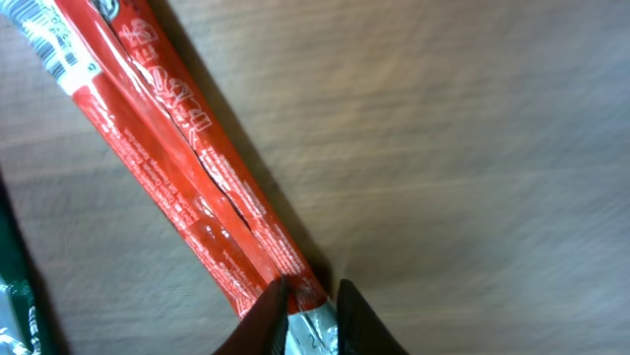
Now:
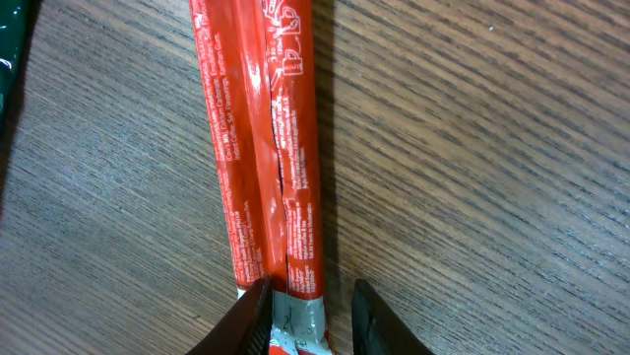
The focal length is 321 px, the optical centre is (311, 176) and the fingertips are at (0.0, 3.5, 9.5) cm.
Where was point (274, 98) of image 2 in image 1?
[199, 154]
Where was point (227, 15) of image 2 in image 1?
[125, 110]
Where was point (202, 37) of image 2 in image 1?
[115, 138]
